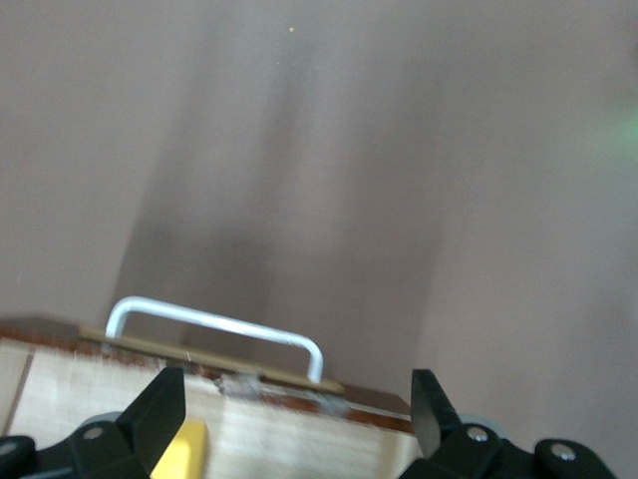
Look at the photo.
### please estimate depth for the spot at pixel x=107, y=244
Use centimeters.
About 44.2 centimeters.

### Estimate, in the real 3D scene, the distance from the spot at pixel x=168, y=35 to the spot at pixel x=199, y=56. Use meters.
About 0.046 meters.

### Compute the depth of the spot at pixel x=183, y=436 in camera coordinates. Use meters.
About 0.285 meters.

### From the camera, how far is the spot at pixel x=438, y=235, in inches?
About 18.2 inches.

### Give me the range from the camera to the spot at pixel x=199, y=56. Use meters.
About 0.465 meters.

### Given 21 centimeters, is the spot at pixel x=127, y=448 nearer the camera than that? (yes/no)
Yes.

